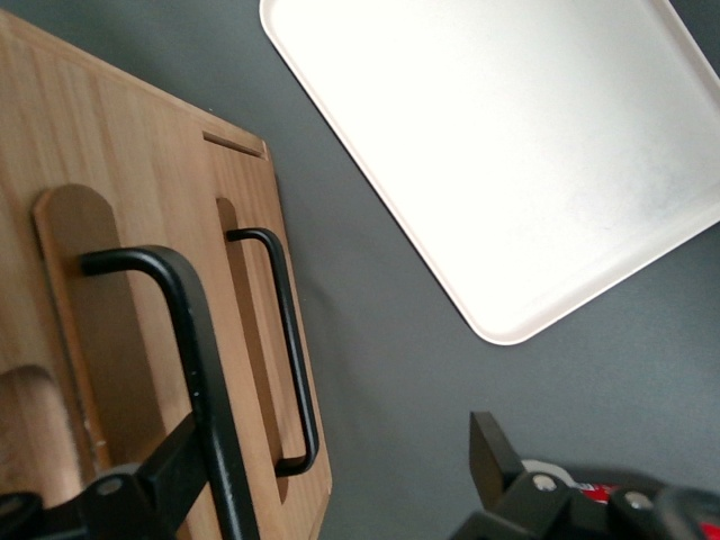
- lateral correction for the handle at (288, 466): left by 4 cm
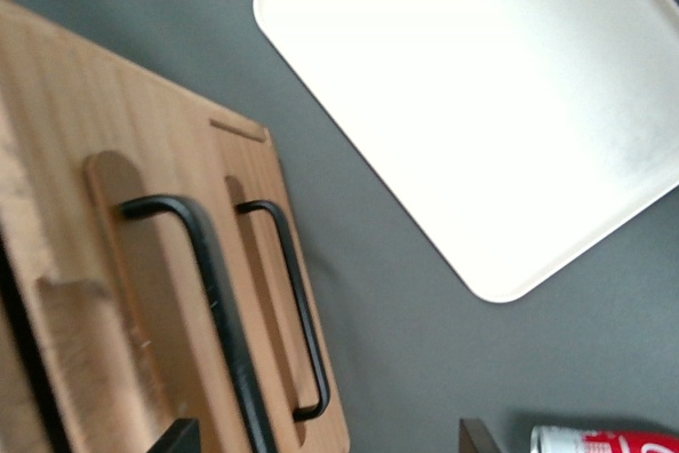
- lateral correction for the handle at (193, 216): left by 5 cm
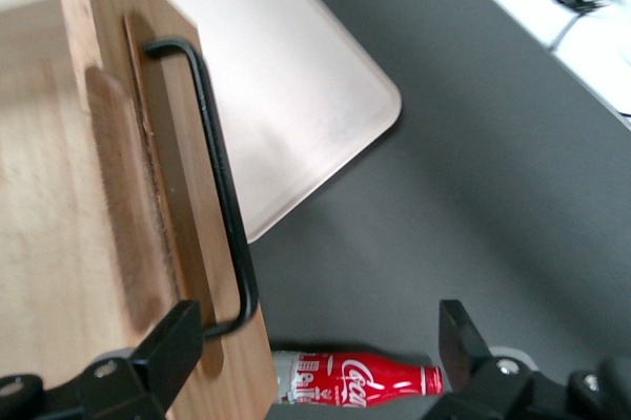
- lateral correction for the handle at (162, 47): left by 8 cm
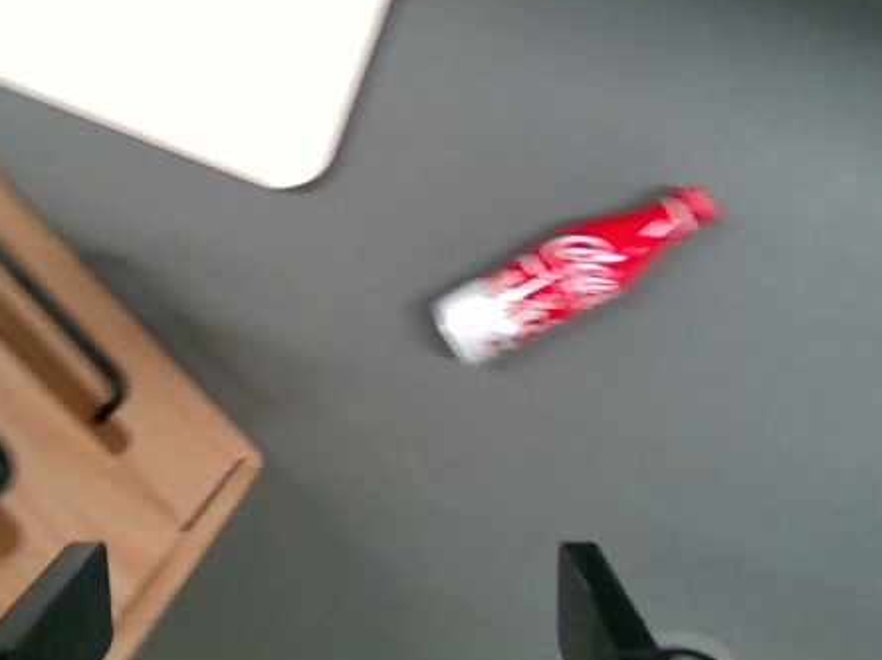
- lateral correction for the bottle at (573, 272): right by 14 cm
